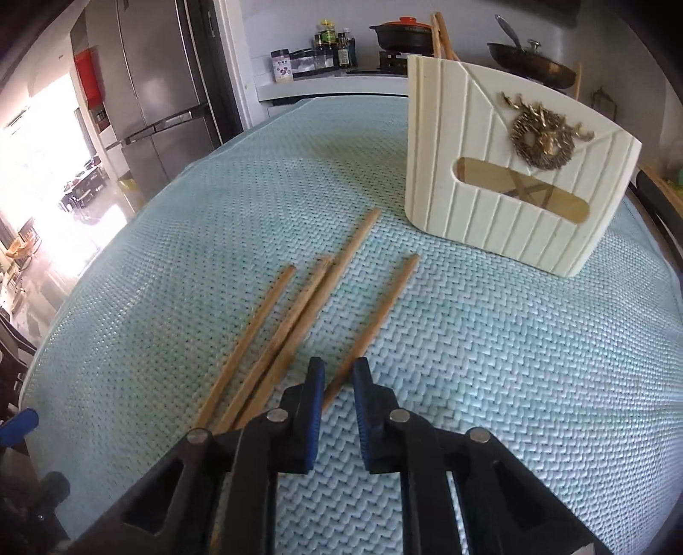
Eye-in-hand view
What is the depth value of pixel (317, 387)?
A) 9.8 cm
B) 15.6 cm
A
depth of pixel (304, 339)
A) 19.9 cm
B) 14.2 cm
B
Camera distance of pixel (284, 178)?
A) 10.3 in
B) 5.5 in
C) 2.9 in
A
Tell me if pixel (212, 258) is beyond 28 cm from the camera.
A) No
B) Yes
A
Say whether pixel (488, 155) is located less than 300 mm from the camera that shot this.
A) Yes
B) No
A
